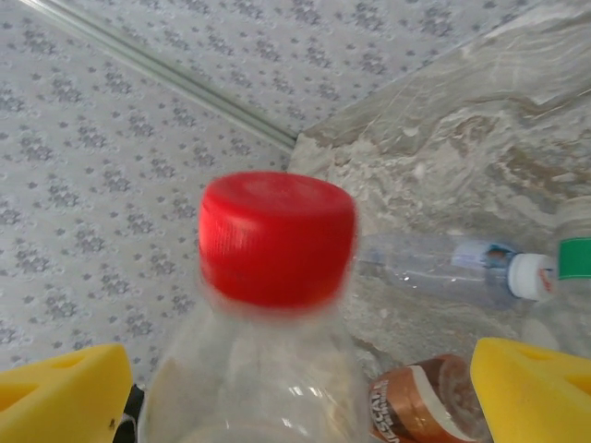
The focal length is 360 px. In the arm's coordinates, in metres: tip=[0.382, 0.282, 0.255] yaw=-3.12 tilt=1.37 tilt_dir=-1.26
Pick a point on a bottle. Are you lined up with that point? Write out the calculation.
Bottle: pixel (481, 272)
Where the gripper would land, going straight down: right of the picture
Gap right in the picture ~ -0.032 m
Gap up in the picture ~ 0.133 m
Picture right, in the arm's axes = (cos(yaw), sin(yaw)) = (cos(-3.12), sin(-3.12)) = (-1.000, -0.022)
Picture up, in the arm's axes = (-sin(yaw), cos(yaw)) = (0.022, -1.000)
Move = gap right * picture right + gap up * picture up = -0.032 * (-1.000, -0.022) + 0.133 * (0.022, -1.000) = (0.035, -0.132) m
Target = tip + move = (0.382, 0.282) + (0.035, -0.132) = (0.417, 0.150) m
Distance to move = sqrt(0.035**2 + (-0.132)**2) = 0.137 m
Lined up (within 0.02 m)? 0.137 >= 0.02, so no
